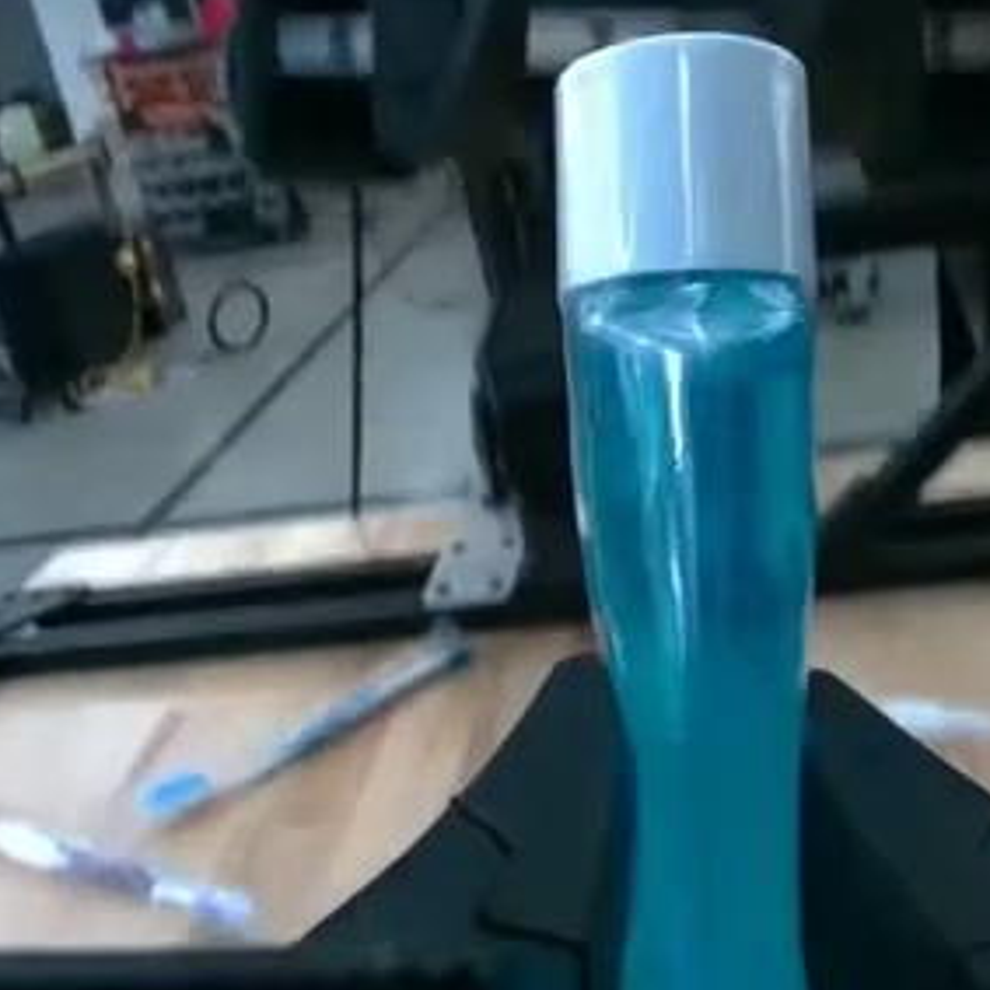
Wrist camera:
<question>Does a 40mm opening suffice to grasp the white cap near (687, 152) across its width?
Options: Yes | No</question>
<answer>Yes</answer>
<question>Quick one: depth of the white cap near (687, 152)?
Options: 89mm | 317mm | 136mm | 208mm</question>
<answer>89mm</answer>
